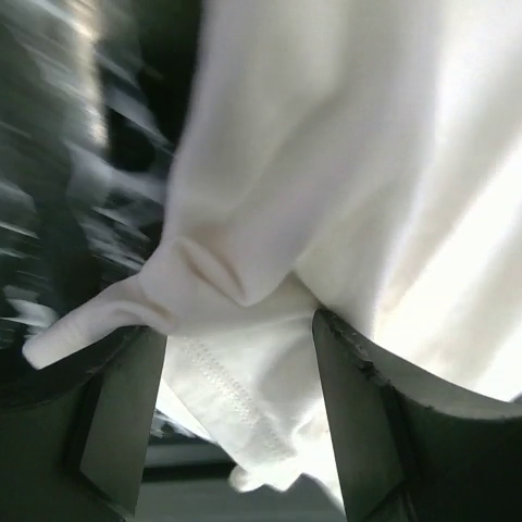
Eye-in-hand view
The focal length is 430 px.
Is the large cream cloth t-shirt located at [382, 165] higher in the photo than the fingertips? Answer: yes
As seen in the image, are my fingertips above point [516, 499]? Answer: yes
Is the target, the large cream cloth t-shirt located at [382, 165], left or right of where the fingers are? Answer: right
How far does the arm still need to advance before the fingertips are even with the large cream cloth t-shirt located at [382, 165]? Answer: 2.0 centimetres
